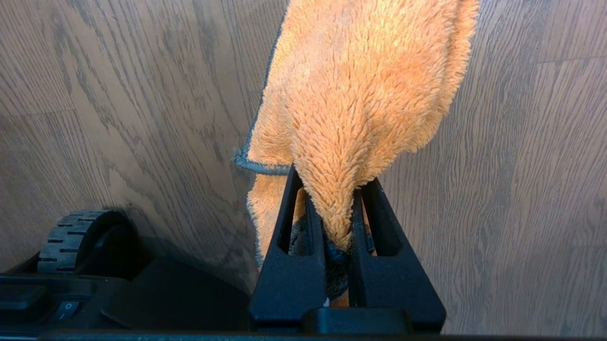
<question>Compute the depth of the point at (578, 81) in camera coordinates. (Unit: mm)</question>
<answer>Somewhere near 393 mm.</answer>
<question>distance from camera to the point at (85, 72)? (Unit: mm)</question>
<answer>Estimated at 412 mm.</answer>
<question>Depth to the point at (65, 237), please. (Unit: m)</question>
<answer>The camera is 0.413 m from the point at (65, 237).</answer>
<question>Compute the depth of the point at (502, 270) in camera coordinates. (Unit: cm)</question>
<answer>Maybe 53.2 cm.</answer>
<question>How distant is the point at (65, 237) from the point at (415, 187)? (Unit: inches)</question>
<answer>I'd say 19.6 in.</answer>
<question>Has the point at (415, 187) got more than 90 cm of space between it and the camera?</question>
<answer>No.</answer>
